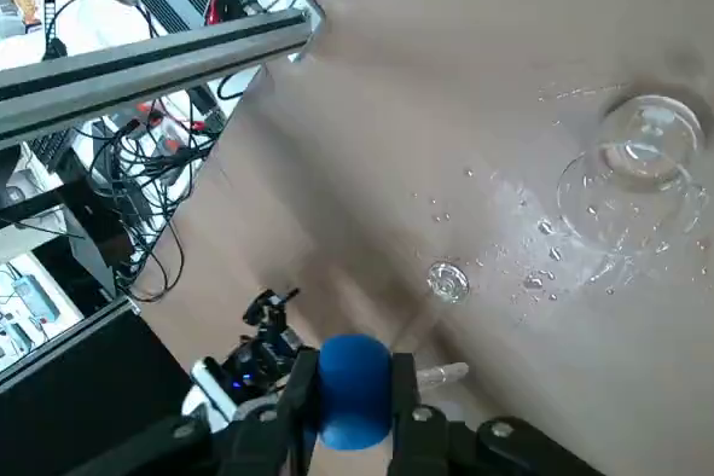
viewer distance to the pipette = 13 cm
